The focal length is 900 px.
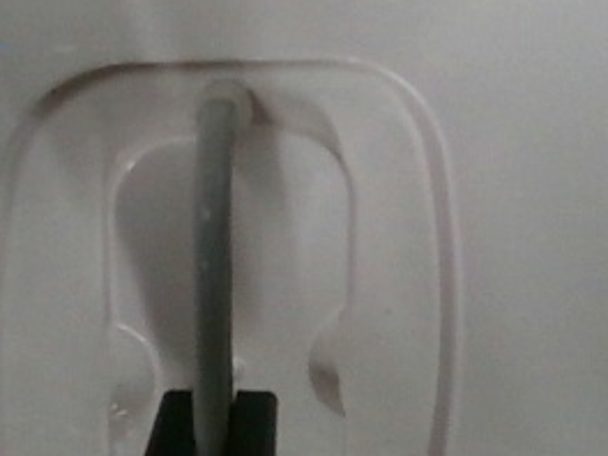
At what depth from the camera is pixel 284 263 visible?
18.0 centimetres

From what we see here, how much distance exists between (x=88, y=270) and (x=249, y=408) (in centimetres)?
4.2

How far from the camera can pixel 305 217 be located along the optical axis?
0.179 m

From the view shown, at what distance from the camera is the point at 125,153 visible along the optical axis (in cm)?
16.8

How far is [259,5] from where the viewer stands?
0.166 meters

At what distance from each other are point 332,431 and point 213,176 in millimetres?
62

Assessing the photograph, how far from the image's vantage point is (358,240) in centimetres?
18.2

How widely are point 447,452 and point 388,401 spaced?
1.8 cm

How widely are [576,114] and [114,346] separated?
10.4 centimetres

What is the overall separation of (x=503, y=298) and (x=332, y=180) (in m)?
0.045

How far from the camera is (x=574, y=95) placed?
18.3 centimetres

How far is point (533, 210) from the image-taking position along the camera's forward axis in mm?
187

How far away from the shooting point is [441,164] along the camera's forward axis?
0.594ft

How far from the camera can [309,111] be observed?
175 mm

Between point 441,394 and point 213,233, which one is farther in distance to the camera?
point 441,394

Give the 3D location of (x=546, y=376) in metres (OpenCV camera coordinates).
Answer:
(0.052, 0.031, 0.197)

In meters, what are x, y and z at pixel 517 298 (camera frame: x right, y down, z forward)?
(0.045, 0.014, 0.191)

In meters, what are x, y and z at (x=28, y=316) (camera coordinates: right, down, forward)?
(-0.052, 0.017, 0.170)
